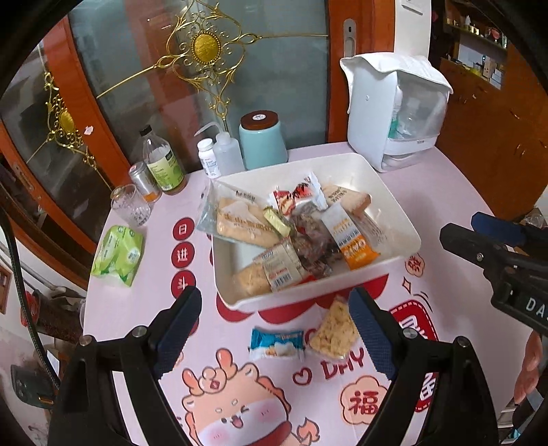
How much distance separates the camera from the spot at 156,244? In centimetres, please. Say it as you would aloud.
forty-three centimetres

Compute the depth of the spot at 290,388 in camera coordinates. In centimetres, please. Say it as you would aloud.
twenty-five centimetres

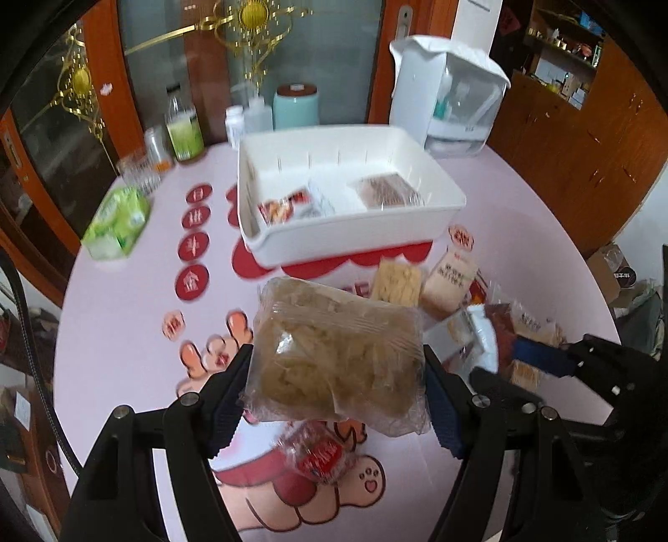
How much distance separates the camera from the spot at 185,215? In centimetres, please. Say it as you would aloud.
thirty-nine centimetres

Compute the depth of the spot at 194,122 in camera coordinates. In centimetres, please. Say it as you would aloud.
forty-one centimetres

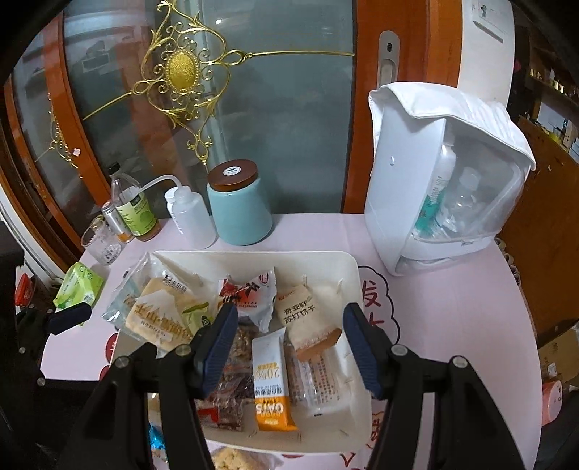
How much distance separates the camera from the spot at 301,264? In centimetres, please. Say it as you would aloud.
thirty-one centimetres

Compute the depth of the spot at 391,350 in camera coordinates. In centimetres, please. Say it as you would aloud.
seven centimetres

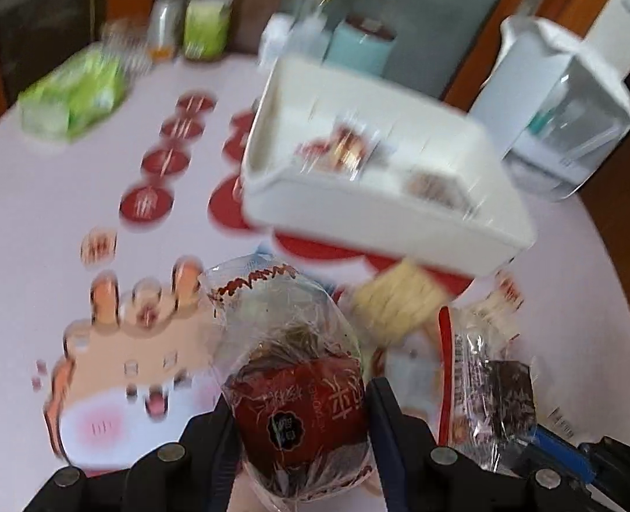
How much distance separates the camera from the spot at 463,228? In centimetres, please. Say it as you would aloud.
thirty-three centimetres

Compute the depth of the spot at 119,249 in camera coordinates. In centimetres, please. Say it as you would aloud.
twenty-nine centimetres

